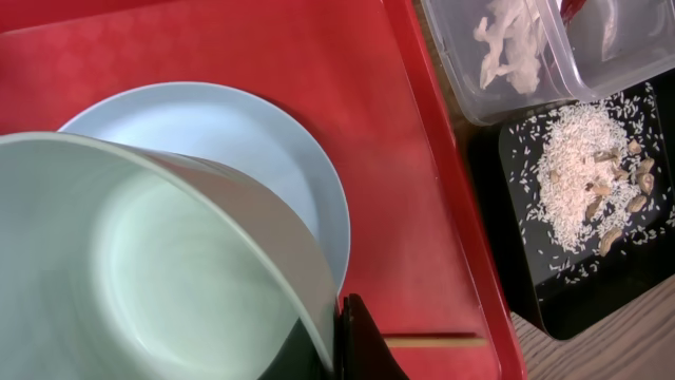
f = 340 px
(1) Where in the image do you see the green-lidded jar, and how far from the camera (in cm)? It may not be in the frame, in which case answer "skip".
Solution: skip
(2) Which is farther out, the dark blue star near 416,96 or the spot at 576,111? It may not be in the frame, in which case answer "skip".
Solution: skip
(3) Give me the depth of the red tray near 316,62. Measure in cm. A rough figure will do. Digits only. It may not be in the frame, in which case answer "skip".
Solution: 25
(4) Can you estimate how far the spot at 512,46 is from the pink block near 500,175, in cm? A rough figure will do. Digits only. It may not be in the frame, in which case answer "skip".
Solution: skip
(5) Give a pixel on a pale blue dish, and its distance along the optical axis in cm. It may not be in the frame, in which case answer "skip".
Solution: 264,149, 23 cm
